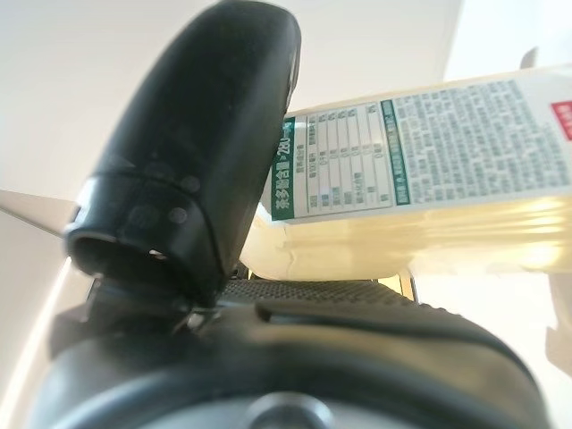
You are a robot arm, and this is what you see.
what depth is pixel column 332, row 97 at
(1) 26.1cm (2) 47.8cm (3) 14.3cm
(1)

